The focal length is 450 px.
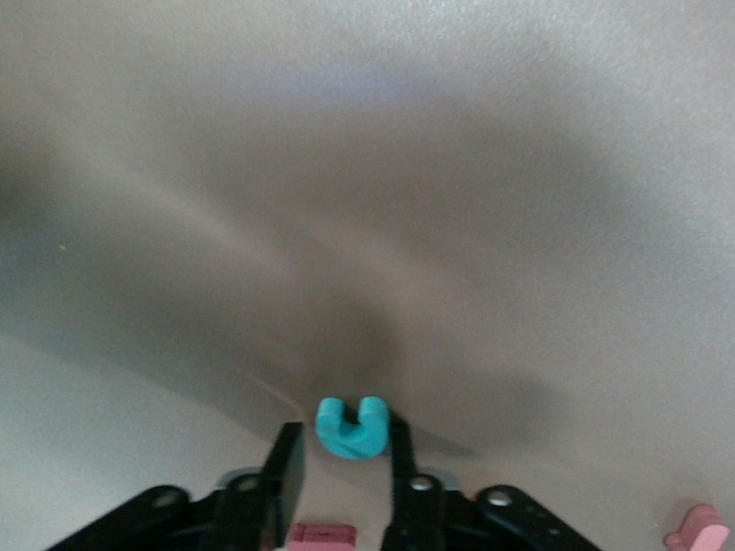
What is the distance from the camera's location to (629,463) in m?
0.150

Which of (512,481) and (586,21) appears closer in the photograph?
(586,21)

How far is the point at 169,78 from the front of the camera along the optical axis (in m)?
0.111

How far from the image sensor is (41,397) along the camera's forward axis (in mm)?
168

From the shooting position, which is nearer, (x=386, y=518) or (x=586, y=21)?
(x=586, y=21)

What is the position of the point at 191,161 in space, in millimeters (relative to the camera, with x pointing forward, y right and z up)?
(120, -49, 32)

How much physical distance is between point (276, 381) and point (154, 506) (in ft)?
0.175

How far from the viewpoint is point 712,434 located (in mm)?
141

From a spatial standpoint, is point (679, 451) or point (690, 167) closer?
point (690, 167)

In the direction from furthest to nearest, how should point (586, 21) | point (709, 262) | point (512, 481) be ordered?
point (512, 481)
point (709, 262)
point (586, 21)

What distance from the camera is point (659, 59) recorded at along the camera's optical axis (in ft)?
0.320

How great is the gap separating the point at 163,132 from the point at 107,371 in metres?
0.091

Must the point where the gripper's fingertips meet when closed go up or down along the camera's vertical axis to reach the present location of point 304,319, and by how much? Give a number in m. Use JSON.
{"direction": "up", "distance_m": 0.050}

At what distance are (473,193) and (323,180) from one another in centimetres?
4.0

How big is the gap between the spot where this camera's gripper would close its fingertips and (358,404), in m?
0.024

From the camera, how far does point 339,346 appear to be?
14.2 cm

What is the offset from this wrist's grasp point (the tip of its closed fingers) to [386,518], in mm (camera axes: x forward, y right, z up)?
(13, 16, -33)

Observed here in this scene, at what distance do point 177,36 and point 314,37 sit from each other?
0.034m

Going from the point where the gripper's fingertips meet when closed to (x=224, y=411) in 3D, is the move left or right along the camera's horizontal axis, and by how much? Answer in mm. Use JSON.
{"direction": "left", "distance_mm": 43}

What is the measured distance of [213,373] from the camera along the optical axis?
6.01 inches

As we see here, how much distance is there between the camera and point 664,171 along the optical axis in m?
0.108

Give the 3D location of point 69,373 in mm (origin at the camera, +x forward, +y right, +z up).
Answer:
(161, -110, -34)

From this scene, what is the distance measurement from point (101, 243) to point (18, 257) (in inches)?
1.21

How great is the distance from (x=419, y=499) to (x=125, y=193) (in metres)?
0.116

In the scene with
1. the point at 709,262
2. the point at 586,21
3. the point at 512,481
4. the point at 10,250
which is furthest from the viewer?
the point at 512,481

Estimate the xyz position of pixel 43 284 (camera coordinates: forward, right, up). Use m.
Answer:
(0.144, -0.107, -0.001)

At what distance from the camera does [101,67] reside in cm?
11.2
